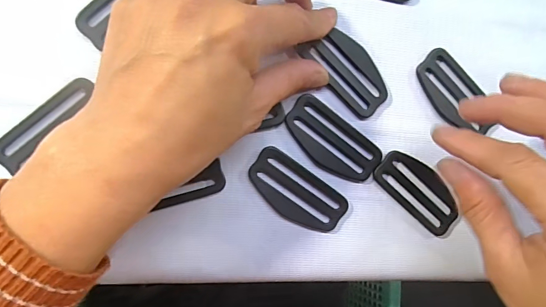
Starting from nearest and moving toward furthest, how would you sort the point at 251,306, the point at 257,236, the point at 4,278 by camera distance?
the point at 4,278
the point at 257,236
the point at 251,306

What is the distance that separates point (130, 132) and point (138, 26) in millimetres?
43

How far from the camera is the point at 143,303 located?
370 millimetres

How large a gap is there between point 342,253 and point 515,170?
105 millimetres

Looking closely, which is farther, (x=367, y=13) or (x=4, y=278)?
(x=367, y=13)

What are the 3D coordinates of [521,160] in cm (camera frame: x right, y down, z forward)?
(10.2, 0.3, 15.2)

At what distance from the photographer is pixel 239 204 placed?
21.5 centimetres

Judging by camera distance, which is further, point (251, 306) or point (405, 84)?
point (251, 306)

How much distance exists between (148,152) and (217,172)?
0.213ft

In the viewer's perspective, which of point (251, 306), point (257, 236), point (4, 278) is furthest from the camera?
point (251, 306)

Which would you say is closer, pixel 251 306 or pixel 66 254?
pixel 66 254

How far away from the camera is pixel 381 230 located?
0.736ft

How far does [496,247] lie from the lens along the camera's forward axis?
6.42 inches

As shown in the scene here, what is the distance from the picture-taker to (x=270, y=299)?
391 mm

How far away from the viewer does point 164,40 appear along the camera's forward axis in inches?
5.98

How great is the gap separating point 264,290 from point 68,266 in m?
0.26

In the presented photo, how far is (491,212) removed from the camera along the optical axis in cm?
16.7

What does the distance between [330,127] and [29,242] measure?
0.15 metres

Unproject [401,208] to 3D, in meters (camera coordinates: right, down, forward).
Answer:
(0.077, 0.033, 0.226)

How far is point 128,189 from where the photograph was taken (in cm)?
15.4

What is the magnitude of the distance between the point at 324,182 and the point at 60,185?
130 millimetres

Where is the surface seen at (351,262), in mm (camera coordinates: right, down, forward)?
(47, 65, 222)

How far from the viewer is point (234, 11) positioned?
15.1cm
